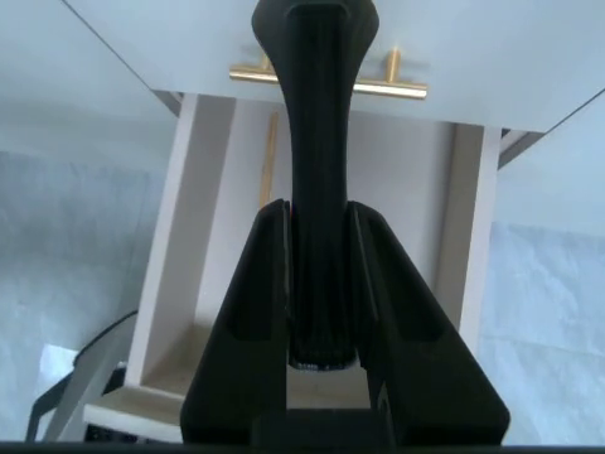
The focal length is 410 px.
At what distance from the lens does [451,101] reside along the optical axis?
0.327m

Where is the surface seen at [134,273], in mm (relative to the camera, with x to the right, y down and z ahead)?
(-430, 118, 1030)

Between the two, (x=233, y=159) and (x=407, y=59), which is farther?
(x=233, y=159)

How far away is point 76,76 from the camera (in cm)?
36.6

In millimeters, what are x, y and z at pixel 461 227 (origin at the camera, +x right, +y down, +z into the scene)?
(184, 1, 480)

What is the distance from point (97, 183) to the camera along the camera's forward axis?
1.037m

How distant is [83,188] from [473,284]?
987 mm

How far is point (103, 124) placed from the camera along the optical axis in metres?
0.516

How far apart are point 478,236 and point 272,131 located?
0.316 metres

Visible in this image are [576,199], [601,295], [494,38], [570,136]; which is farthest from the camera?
[601,295]

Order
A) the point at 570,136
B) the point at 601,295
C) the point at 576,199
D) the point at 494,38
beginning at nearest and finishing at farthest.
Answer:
1. the point at 494,38
2. the point at 570,136
3. the point at 576,199
4. the point at 601,295

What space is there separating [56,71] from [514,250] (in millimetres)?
899

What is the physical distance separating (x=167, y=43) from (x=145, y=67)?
5.4 centimetres

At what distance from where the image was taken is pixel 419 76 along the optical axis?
0.291m

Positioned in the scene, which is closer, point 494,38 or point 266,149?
point 494,38

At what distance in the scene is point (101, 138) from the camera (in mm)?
588

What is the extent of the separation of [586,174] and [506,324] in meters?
0.533

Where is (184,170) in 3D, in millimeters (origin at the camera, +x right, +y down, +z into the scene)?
(-136, -64, 467)

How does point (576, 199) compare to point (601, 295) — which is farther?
point (601, 295)

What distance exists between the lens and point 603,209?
606mm

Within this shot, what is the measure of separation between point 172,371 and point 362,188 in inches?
13.95

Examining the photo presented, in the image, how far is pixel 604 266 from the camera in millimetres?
889

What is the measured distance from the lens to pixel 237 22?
25.2cm
